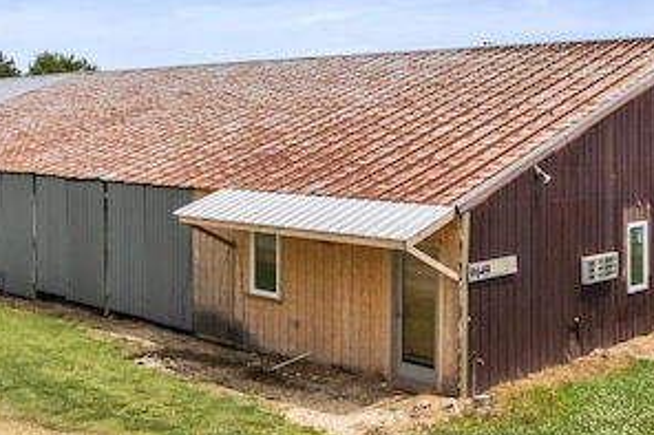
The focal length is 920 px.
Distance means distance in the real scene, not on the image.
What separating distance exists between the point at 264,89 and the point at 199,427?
13807 mm

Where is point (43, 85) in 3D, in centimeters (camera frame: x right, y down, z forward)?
(-1009, -471, 3251)

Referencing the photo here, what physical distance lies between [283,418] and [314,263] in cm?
338

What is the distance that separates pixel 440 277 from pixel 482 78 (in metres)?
7.02

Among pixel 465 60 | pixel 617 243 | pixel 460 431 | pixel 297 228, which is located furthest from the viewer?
pixel 465 60

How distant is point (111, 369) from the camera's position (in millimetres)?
14002

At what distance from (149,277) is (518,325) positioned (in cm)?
722

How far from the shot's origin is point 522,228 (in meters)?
13.8

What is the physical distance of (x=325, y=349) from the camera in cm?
1442

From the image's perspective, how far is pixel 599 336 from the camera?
614 inches

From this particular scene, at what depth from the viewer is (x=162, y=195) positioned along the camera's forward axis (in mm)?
17127

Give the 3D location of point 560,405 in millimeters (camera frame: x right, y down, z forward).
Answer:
(3083, 2488, 12162)

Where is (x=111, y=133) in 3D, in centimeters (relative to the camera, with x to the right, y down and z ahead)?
(-521, -203, 2211)

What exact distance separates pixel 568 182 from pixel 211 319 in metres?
6.52

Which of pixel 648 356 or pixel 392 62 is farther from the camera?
pixel 392 62

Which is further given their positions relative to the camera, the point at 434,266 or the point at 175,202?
the point at 175,202

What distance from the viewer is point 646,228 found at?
16756mm

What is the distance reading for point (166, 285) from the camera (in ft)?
55.7

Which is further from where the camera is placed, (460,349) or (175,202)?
(175,202)

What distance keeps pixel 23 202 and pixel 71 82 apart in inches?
500

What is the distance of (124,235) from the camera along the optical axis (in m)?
17.9

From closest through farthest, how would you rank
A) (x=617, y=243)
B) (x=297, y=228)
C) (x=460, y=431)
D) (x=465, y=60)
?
1. (x=460, y=431)
2. (x=297, y=228)
3. (x=617, y=243)
4. (x=465, y=60)

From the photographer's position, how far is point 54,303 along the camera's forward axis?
19372 millimetres
